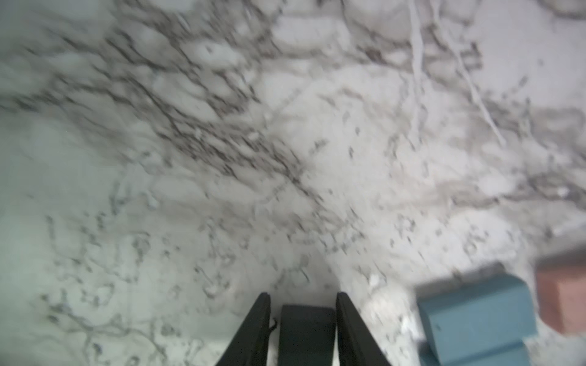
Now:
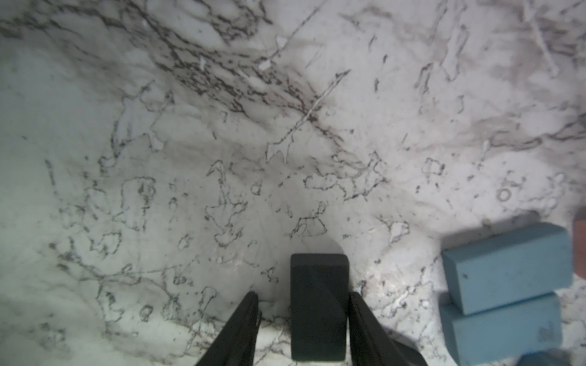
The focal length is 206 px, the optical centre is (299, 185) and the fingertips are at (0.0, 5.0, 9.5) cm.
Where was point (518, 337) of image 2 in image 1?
out of view
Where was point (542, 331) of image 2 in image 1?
out of view
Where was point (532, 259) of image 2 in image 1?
[499, 311]
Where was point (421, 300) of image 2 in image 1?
[402, 349]
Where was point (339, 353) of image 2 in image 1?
out of view
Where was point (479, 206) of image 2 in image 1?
[448, 258]
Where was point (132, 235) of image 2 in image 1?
[124, 286]
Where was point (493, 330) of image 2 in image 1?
out of view
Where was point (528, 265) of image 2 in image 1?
[496, 316]
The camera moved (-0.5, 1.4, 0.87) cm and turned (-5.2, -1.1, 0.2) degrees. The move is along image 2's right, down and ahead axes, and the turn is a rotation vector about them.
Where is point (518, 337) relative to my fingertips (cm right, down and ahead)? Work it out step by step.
Same point in image 1: out of view, so can't triangulate
Estimated depth ≈ 8.5 cm
Right of the camera ≈ 9.1 cm
Down from the camera ≈ 5.9 cm
Offset = (right, down, depth) − fingertips = (9.1, 5.9, 8.5) − (0.0, 5.0, 9.5) = (9.1, 0.9, -1.0) cm
Would the fingertips close on that exact spot? no
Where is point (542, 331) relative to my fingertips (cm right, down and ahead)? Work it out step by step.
Same point in image 1: out of view, so can't triangulate
Estimated depth ≈ 8.4 cm
Right of the camera ≈ 10.0 cm
Down from the camera ≈ 5.6 cm
Offset = (right, down, depth) − fingertips = (10.0, 5.6, 8.4) − (0.0, 5.0, 9.5) = (10.0, 0.6, -1.1) cm
Would the fingertips close on that exact spot? no
